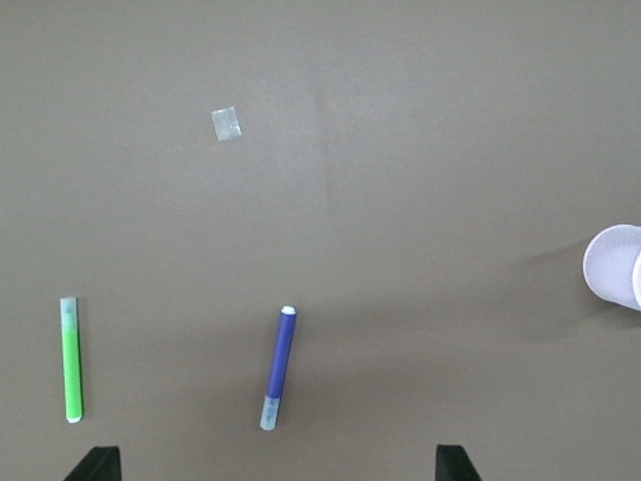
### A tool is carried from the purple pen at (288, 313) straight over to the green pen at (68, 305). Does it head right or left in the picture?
Left.

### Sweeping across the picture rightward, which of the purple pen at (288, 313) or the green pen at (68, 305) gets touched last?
The purple pen.

